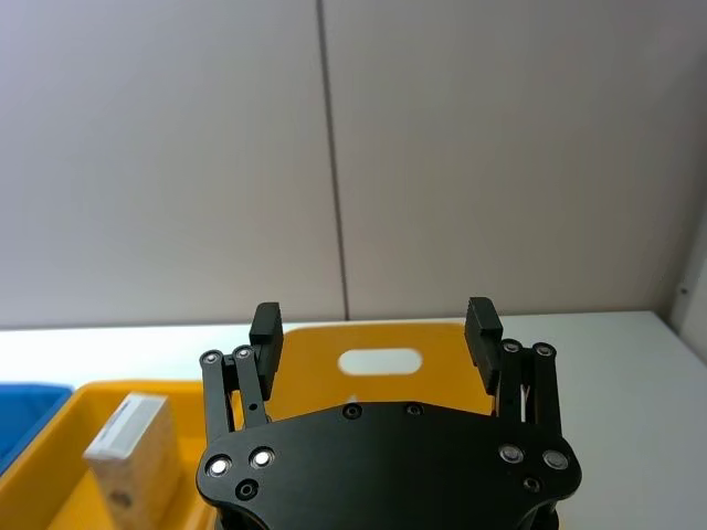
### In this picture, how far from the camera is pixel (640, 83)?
41.9 cm

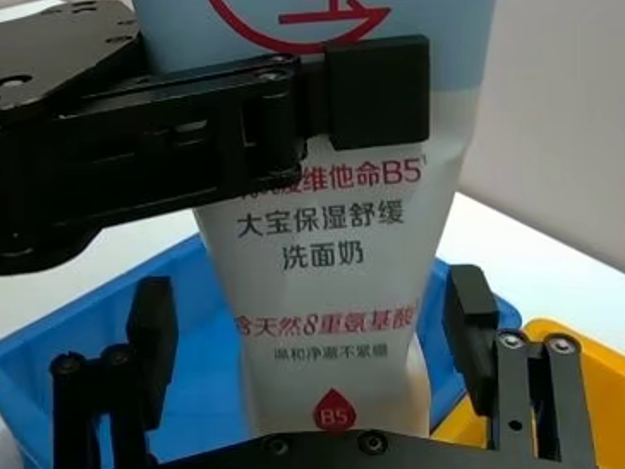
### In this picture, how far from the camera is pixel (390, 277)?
13.4 cm

